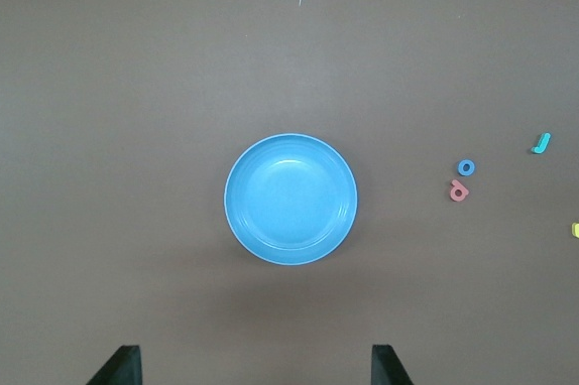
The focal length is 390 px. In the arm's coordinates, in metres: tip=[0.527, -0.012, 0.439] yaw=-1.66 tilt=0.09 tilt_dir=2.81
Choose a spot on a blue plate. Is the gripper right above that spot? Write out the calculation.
Blue plate: pixel (291, 199)
Going straight down, the gripper lands at: (282, 195)
Error right in the image ≈ 0.013 m
Error up in the image ≈ -0.006 m
Image right, in the arm's axes = (cos(yaw), sin(yaw)) = (cos(-1.66), sin(-1.66)) = (-0.089, -0.996)
Image up, in the arm's axes = (-sin(yaw), cos(yaw)) = (0.996, -0.089)
Move = error right · image right + error up · image up = 0.013 · (-0.089, -0.996) + (-0.006) · (0.996, -0.089) = (-0.007, -0.012) m
New position = tip + move = (0.527, -0.012) + (-0.007, -0.012) = (0.520, -0.024) m
Distance to move = √((-0.007)² + (-0.012)²) = 0.014 m
Lined up (within 0.02 m)? 0.014 < 0.02, so yes
